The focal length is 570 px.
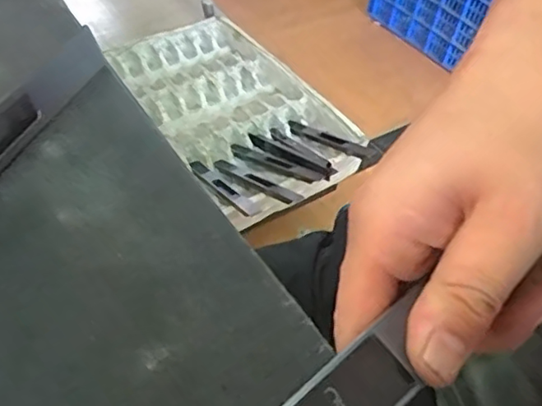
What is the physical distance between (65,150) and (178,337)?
120mm

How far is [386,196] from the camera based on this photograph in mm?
204

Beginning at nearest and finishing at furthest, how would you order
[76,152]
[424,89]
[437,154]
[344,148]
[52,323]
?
1. [437,154]
2. [52,323]
3. [76,152]
4. [344,148]
5. [424,89]

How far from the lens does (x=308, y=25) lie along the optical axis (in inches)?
68.47

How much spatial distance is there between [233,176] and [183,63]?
36.2 centimetres

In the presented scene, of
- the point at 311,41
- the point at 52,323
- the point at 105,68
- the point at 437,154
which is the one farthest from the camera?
the point at 311,41

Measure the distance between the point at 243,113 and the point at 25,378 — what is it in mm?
959

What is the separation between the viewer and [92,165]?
0.928 ft

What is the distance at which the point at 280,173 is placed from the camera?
1033mm

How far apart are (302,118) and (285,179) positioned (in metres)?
0.179

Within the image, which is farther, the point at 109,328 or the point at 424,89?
the point at 424,89

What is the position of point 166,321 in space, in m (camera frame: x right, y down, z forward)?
(-0.042, 0.048, 0.232)

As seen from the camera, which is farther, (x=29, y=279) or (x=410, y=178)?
(x=29, y=279)

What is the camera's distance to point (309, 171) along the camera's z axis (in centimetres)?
100.5

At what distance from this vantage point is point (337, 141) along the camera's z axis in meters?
1.100

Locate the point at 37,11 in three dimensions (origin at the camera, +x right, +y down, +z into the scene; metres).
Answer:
(-0.152, -0.125, 0.358)

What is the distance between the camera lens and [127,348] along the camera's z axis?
0.728ft

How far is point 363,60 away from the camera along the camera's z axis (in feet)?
5.349

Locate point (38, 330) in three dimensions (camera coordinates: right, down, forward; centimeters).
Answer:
(-9.2, 5.1, 22.4)

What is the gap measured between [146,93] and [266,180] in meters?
0.319

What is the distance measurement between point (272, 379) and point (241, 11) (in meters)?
1.656

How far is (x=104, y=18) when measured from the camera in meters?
1.660

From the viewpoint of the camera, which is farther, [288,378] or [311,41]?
[311,41]
